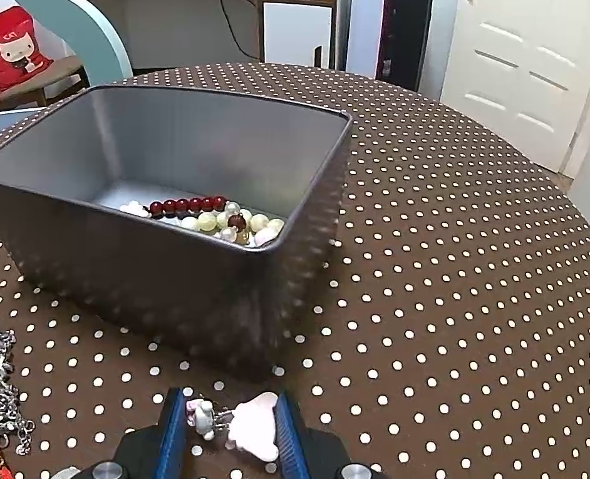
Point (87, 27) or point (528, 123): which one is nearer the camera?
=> Point (87, 27)
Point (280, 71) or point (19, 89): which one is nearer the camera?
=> Point (280, 71)
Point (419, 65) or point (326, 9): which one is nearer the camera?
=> Point (326, 9)
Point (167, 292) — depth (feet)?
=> 0.4 ft
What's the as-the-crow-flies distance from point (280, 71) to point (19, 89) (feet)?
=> 5.0 ft
